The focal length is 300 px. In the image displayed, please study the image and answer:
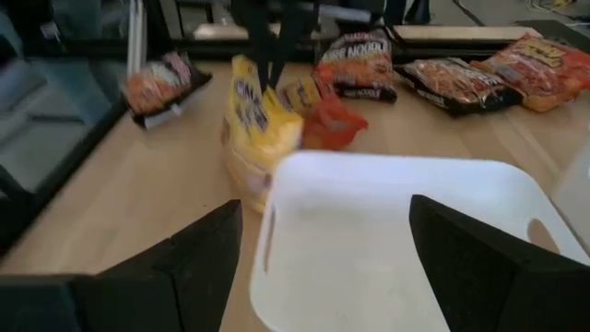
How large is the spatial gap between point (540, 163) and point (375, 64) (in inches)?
9.46

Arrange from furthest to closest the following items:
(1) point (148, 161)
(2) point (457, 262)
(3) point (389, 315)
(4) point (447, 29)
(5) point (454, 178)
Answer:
(4) point (447, 29), (1) point (148, 161), (5) point (454, 178), (3) point (389, 315), (2) point (457, 262)

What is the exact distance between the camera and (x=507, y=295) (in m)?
0.063

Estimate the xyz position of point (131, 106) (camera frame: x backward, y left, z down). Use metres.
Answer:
(-0.400, 0.217, -0.076)

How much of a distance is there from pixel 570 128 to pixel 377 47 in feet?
0.906

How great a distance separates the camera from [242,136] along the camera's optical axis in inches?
9.96

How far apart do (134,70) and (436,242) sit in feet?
1.722

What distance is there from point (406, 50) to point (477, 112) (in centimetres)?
18.4

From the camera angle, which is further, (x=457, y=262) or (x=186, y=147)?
(x=186, y=147)

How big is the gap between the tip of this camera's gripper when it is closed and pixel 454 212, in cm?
4.3

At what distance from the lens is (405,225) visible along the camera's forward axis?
0.283 metres

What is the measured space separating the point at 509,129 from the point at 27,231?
0.561 metres

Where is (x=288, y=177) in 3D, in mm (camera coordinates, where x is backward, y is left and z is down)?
(-253, 5, 12)

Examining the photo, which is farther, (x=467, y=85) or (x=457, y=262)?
(x=467, y=85)

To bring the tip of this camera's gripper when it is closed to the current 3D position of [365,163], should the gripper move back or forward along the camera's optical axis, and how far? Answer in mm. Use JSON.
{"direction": "forward", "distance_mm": 139}

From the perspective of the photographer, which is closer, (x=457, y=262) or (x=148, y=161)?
(x=457, y=262)

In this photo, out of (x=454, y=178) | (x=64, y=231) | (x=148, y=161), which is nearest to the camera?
(x=454, y=178)

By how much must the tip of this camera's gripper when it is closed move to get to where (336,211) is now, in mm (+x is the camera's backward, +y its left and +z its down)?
(-182, -31, 28)

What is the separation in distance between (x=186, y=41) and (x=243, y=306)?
0.515m

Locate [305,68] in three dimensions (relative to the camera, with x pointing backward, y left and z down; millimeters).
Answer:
(-517, -21, -163)

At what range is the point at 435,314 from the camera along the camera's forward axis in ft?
0.732

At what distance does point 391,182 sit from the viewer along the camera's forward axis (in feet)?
0.850

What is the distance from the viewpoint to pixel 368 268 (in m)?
0.252

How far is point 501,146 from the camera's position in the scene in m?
0.369

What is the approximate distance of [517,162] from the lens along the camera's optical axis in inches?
13.64

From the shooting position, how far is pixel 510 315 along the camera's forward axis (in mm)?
63

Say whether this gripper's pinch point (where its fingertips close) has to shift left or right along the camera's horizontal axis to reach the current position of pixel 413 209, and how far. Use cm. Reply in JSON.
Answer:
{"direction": "right", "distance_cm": 3.1}
